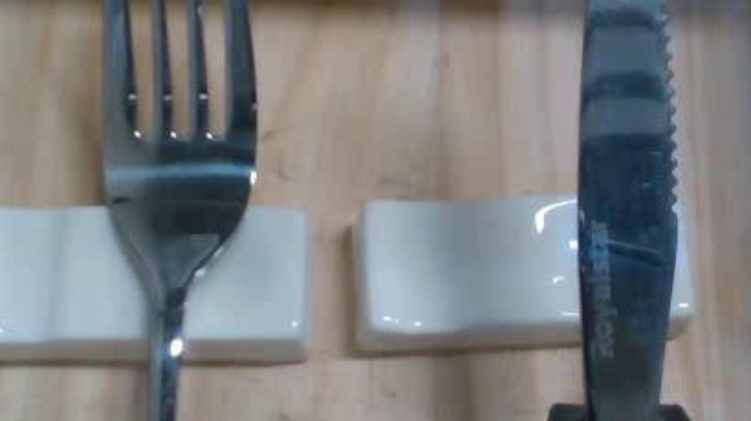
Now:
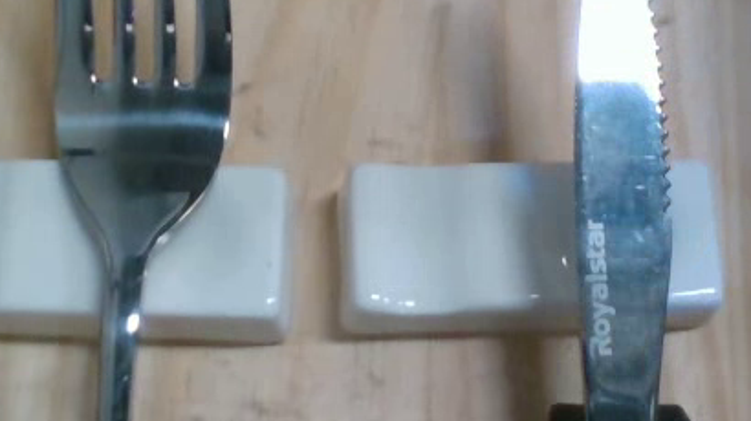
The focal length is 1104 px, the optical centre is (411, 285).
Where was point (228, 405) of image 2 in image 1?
[259, 418]
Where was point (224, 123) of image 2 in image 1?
[251, 170]
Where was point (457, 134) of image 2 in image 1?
[455, 172]
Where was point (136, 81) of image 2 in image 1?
[174, 135]
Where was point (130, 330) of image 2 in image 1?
[174, 353]
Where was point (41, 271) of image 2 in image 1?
[94, 304]
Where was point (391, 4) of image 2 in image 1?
[395, 57]
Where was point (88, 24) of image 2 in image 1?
[131, 87]
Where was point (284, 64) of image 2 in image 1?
[302, 114]
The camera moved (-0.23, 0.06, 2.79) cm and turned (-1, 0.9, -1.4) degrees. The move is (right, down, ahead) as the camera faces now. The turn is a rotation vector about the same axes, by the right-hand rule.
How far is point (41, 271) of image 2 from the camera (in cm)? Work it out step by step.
Same point in image 1: (94, 304)
Lens distortion: small
Without the rotation = (94, 304) rotated by (1, -0.9, 1.4) degrees = (75, 277)
Shift in x = 75 - 41 = 34 px
Pixels from centre = 75 - 411 = -336 px
Depth = (focal length * move right - pixels from centre * move ahead) / shift = (1104 * (-0.23) - (-336) * 2.79) / 34 = (-253.92 - (-937.44)) / 34 = 683.52 / 34 = 20.1 cm
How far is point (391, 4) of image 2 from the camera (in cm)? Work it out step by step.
Same point in image 1: (395, 57)
Lens distortion: small
Without the rotation = (395, 57) rotated by (1, -0.9, 1.4) degrees = (383, 36)
Shift in y = 36 - 4 = 32 px
Pixels from centre = 36 - 285 = -249 px
Depth = (focal length * move down - pixels from centre * move ahead) / shift = (1104 * 0.06 - (-249) * 2.79) / 32 = (66.24 - (-694.71)) / 32 = 760.95 / 32 = 23.8 cm
